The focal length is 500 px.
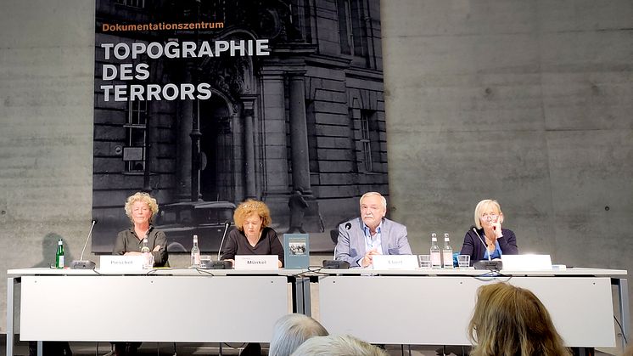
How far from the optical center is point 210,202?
4246 mm

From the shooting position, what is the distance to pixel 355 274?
8.73ft

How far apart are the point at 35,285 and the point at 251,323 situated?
4.03 ft

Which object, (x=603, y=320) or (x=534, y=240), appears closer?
(x=603, y=320)

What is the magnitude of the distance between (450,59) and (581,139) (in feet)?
4.34

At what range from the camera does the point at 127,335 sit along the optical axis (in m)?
2.65

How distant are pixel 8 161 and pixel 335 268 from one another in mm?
3386

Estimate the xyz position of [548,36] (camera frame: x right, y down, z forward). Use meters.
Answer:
(2.07, -1.26, 4.45)

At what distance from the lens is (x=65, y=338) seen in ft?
8.79

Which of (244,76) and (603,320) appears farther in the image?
(244,76)

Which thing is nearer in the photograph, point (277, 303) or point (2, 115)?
point (277, 303)

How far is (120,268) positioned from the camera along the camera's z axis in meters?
2.76

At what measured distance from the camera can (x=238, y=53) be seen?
4398mm

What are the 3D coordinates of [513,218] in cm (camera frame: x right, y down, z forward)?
(169, 35, 429)

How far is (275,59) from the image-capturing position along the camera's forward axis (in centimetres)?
438

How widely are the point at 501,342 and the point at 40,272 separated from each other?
2.58 metres

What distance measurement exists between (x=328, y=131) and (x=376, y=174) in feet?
1.83

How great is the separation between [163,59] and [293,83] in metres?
1.18

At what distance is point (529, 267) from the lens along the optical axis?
101 inches

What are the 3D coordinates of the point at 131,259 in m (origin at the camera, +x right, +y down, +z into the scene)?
(-1.02, 0.45, 2.77)

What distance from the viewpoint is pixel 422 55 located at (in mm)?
4496
